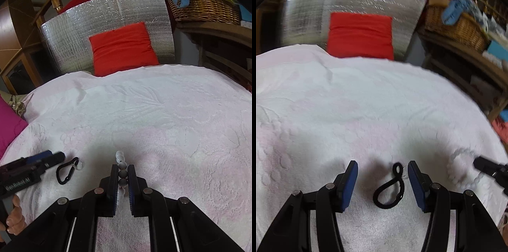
<question>The surface at column 190, row 69 is how far from the silver foil panel located at column 80, row 42 in cm?</question>
<answer>It's about 80.2 cm.</answer>
<question>Compute the depth of the silver foil panel located at column 80, row 42 in camera coordinates. Measure in cm.</question>
<answer>The camera is 71.7 cm from the silver foil panel located at column 80, row 42.</answer>
<question>From where this photo was taken, how far away is the red cushion located at column 122, row 48 in cm?</question>
<answer>Looks like 61.9 cm.</answer>
<question>Of the surface at column 77, row 46 and the surface at column 133, row 59, which lies nearer to the camera?</question>
<answer>The surface at column 133, row 59 is the nearer one.</answer>
